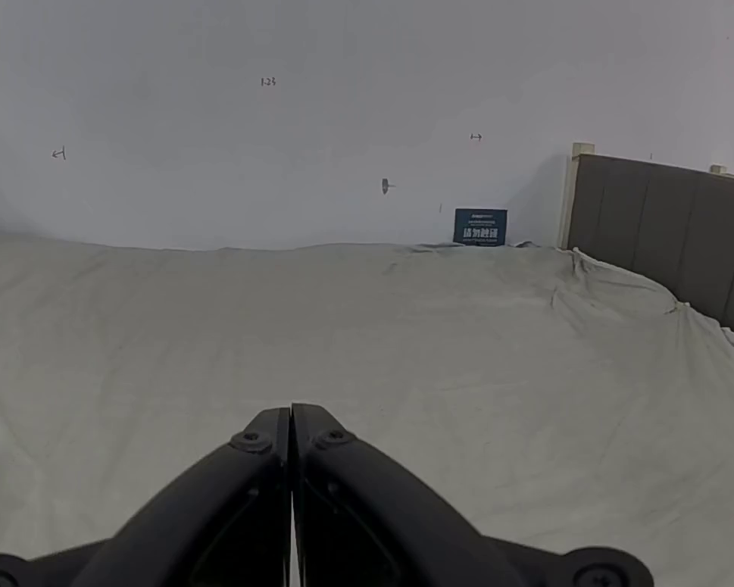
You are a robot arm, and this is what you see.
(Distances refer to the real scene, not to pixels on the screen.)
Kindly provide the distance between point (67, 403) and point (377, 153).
99.8 centimeters
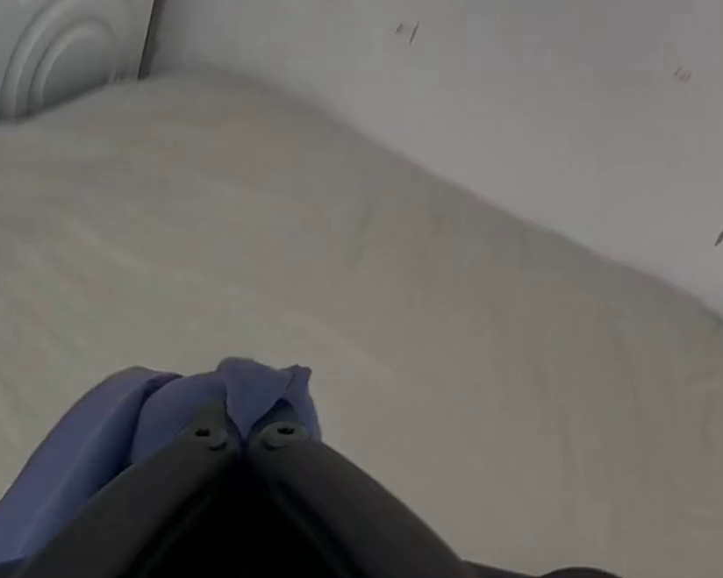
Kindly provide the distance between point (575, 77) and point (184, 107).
86.6 centimeters
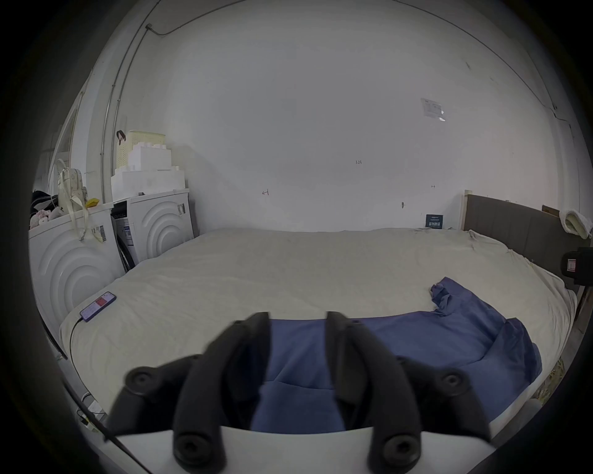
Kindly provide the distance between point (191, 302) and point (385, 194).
124.7 centimeters
